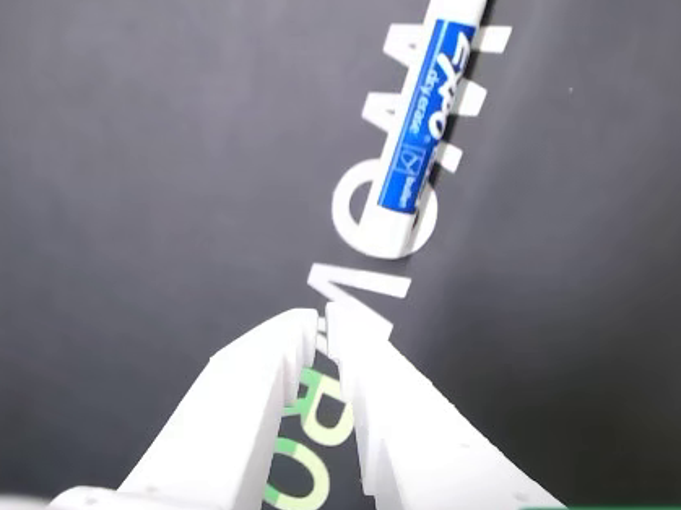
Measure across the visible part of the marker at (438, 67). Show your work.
Actual size ~ 1.6 cm
Edges: (415, 60), (462, 75)
Size in pixels = sqrt((462 - 415)**2 + (75 - 60)**2) = 49 px
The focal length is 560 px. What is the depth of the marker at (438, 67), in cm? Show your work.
Depth = focal length * actual size / size in pixels = 560 * 1.6 / 49 = 18.3 cm
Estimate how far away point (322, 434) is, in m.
0.258
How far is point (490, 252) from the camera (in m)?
0.215
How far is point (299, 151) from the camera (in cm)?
23.3
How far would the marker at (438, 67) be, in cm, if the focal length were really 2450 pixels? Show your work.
Depth = focal length * actual size / size in pixels = 2450 * 1.6 / 49 = 80.0 cm
